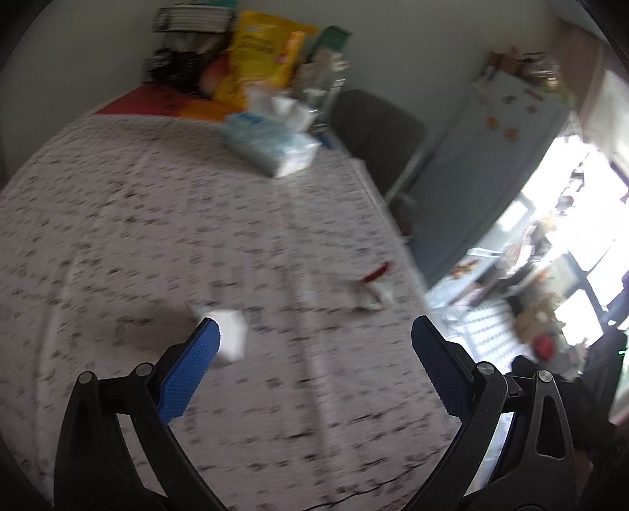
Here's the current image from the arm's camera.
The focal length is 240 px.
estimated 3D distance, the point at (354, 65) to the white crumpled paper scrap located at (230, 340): 104 cm
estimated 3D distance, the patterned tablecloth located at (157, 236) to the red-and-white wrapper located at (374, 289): 24 cm
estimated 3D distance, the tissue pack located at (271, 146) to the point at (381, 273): 24 cm
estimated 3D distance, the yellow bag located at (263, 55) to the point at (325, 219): 51 cm
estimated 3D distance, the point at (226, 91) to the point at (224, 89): 1 cm
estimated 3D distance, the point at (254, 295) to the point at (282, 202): 15 cm
